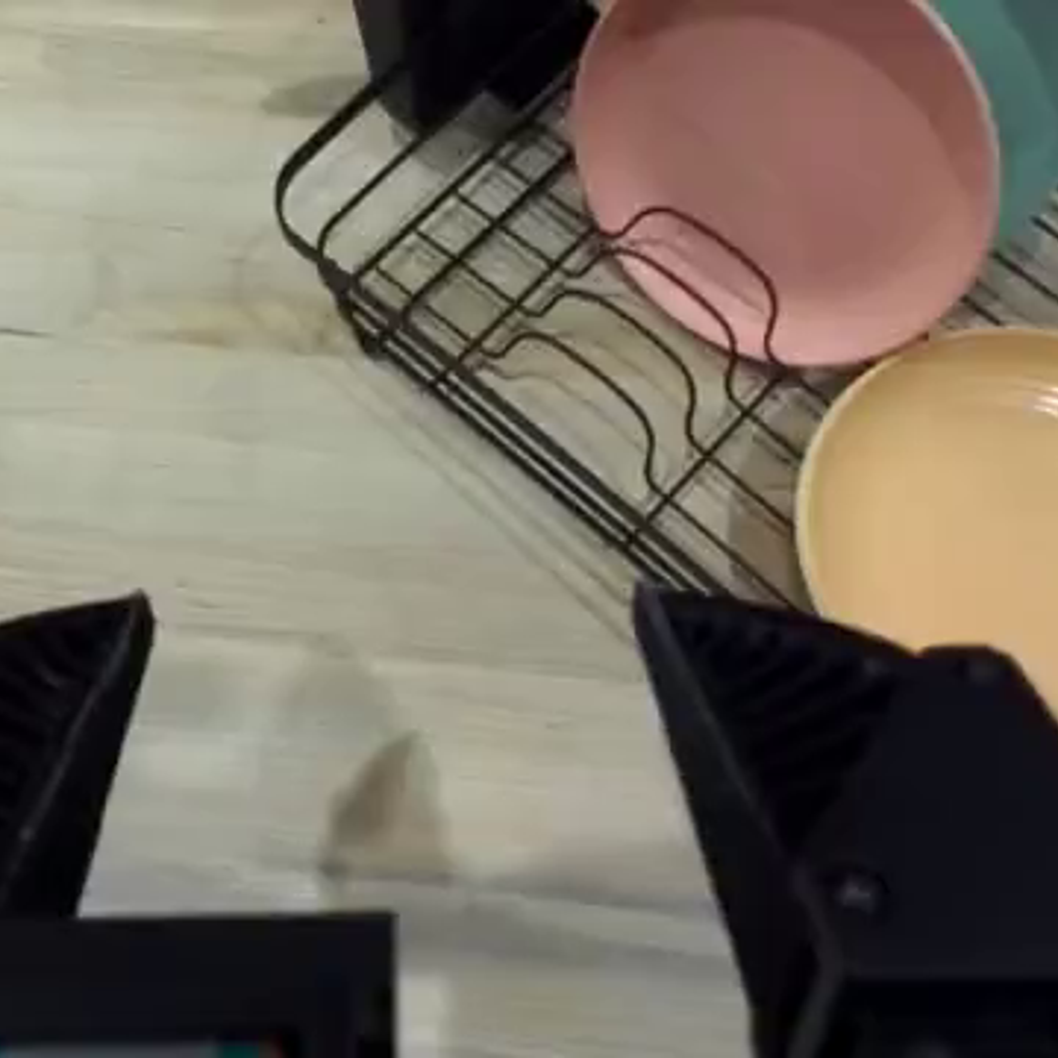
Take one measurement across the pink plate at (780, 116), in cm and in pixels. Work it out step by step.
True size ≈ 16.5 cm
Opposite edges: (586, 182), (994, 182)
Size in pixels = 994 - 586 = 408 px
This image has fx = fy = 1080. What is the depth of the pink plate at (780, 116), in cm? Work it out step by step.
Depth = focal length × true size / size in pixels = 1080 × 16.5 / 408 = 43.7 cm
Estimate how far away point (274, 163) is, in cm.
53.7
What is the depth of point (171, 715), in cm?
45.4
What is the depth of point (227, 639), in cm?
46.3
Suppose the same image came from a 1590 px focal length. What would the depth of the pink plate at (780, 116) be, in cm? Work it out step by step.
Depth = focal length × true size / size in pixels = 1590 × 16.5 / 408 = 64.3 cm
